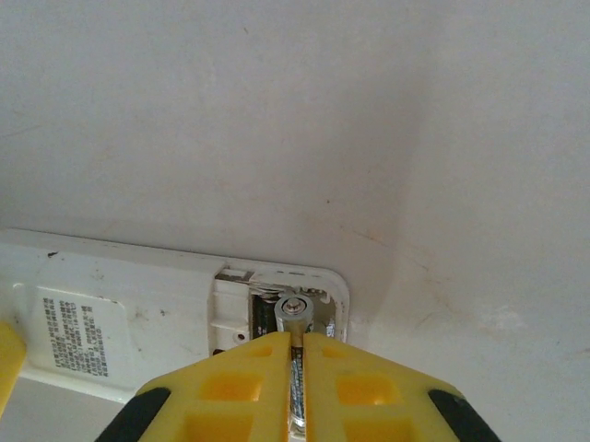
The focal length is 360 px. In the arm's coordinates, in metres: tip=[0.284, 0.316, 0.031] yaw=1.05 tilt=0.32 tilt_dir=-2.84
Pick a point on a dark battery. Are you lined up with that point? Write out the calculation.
Dark battery: pixel (263, 306)
Where the gripper would land: (311, 318)
Offset right in the picture ≈ -0.010 m
Offset up in the picture ≈ 0.010 m
Picture right, in the arm's axes = (cos(yaw), sin(yaw)) = (cos(1.05), sin(1.05)) = (0.498, 0.867)
Picture up, in the arm's axes = (-sin(yaw), cos(yaw)) = (-0.867, 0.498)
Move = offset right × picture right + offset up × picture up = -0.010 × (0.498, 0.867) + 0.010 × (-0.867, 0.498) = (-0.014, -0.004) m
Target = tip + move = (0.284, 0.316) + (-0.014, -0.004) = (0.270, 0.312) m
Length of the move = √((-0.014)² + (-0.004)²) = 0.015 m
Lined up (within 0.02 m)? 0.015 < 0.02, so yes
